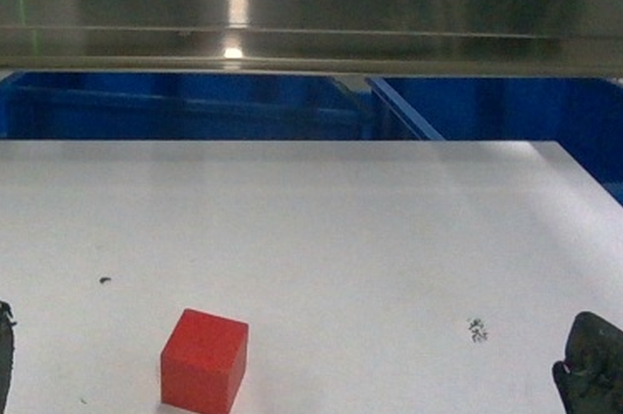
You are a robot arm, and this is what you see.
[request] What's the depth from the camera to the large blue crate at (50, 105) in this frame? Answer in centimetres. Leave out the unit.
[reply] 81.8
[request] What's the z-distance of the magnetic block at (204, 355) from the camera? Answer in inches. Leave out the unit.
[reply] 12.5
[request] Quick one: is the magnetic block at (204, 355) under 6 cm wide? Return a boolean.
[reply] True
